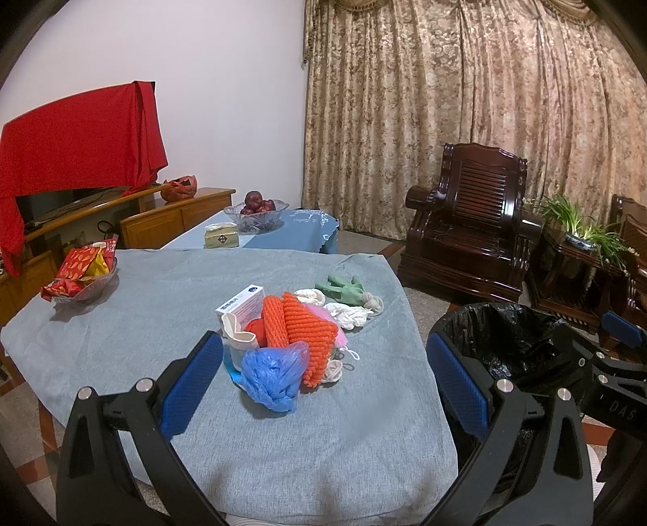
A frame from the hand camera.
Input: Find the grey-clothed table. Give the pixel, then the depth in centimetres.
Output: (121,323), 39.8 cm
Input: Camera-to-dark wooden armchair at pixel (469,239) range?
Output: about 138.1 cm
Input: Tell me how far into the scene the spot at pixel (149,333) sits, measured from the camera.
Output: about 38.7 cm
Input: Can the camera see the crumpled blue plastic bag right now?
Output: yes
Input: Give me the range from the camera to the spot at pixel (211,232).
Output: about 76.1 cm
